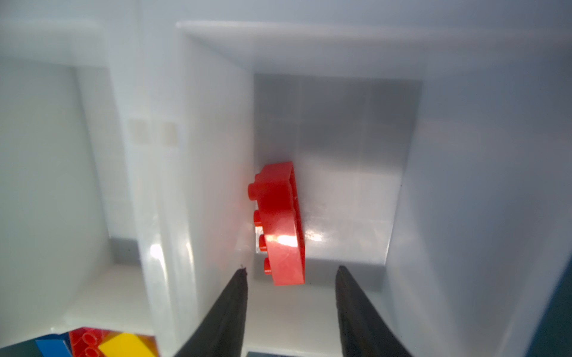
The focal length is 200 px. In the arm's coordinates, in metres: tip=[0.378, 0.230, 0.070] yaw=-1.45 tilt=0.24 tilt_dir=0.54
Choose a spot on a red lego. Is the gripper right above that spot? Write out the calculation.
Red lego: at (280, 222)
Spot straight below the gripper: (288, 254)
Error right in the image ≈ -0.004 m
Error up in the image ≈ 0.019 m
Image right, in the arm's axes = (cos(yaw), sin(yaw)) = (cos(-1.45), sin(-1.45)) = (0.121, -0.993)
Image up, in the arm's axes = (-sin(yaw), cos(yaw)) = (0.993, 0.121)
Move = error right · image right + error up · image up = -0.004 · (0.121, -0.993) + 0.019 · (0.993, 0.121) = (0.018, 0.006) m
Target = tip + move = (0.378, 0.230) + (0.018, 0.006) = (0.396, 0.236) m
Length of the move = √(0.018² + 0.006²) = 0.019 m
Lined up (within 0.02 m)? 0.019 < 0.02, so yes
